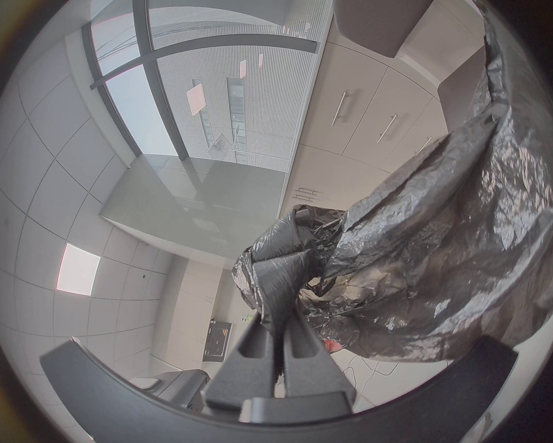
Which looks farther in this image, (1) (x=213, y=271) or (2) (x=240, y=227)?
(1) (x=213, y=271)

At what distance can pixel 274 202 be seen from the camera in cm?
143.1

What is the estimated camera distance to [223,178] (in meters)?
1.48

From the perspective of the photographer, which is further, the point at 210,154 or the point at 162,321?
the point at 162,321

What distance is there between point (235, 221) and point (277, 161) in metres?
0.76

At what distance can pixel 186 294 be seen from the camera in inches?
90.92

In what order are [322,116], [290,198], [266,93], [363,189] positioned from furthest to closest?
[290,198], [363,189], [266,93], [322,116]

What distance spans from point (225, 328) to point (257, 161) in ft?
9.37

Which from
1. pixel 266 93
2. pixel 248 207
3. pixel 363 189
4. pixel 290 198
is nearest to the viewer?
pixel 266 93

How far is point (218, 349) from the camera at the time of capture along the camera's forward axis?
209.3 cm

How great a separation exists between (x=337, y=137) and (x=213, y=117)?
1136 mm

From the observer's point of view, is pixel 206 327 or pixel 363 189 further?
pixel 206 327

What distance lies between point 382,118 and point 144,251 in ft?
10.51

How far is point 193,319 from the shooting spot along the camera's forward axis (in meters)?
2.15

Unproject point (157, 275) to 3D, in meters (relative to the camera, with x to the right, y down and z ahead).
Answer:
(-2.310, 1.025, 2.317)

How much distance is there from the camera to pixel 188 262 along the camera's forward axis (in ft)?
8.37

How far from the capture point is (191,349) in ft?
6.27

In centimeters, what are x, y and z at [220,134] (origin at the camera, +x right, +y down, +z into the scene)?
(-54.2, -85.8, 126.5)

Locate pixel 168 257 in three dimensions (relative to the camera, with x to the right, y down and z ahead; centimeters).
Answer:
(-226.3, 72.7, 266.5)

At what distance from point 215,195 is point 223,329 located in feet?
8.07

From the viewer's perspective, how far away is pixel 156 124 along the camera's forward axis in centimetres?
112.3

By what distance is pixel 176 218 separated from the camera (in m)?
1.24

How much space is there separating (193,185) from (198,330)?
245.5 cm
